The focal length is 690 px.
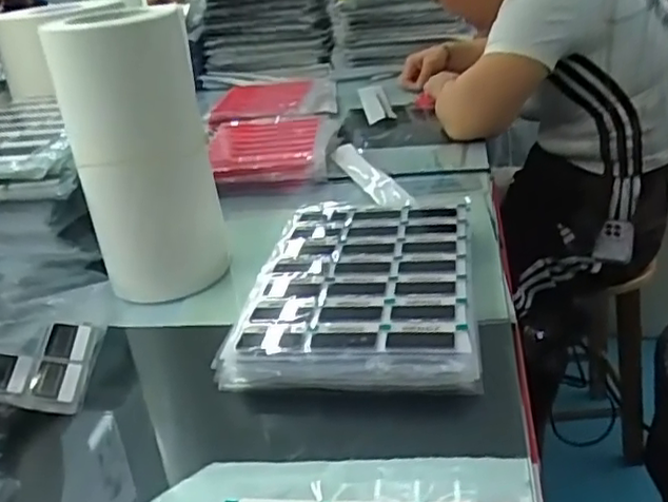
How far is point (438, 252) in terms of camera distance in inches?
27.14

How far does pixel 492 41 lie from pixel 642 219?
448 millimetres

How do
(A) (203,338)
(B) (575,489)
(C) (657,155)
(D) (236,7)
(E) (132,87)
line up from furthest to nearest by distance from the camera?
(D) (236,7), (B) (575,489), (C) (657,155), (E) (132,87), (A) (203,338)

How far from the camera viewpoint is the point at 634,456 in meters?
1.546

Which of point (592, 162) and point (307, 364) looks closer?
point (307, 364)

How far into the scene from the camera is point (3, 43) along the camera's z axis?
3.547 ft

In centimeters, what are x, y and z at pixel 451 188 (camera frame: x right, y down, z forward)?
(16.1, -8.6, 94.8)

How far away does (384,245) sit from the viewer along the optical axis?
717mm

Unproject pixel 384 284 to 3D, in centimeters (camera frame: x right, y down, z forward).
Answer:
(4.7, 3.1, 64.4)

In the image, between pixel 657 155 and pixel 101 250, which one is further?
pixel 657 155

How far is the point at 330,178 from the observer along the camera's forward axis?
1.035 metres

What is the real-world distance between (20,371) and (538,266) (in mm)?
940

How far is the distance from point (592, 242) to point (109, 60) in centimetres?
93.0

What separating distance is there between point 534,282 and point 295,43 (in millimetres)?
1089

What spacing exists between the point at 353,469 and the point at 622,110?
3.370 ft

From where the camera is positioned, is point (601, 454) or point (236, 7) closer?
point (601, 454)

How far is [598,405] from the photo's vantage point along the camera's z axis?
1.501 metres

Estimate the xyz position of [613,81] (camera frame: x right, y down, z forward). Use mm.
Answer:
(503, -304, 1242)

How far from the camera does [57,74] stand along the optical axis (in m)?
0.712

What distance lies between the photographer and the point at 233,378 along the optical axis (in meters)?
0.567

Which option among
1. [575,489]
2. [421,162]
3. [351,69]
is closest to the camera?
[421,162]

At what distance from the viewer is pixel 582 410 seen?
4.911 feet

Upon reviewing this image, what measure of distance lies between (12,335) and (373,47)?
1.563 m
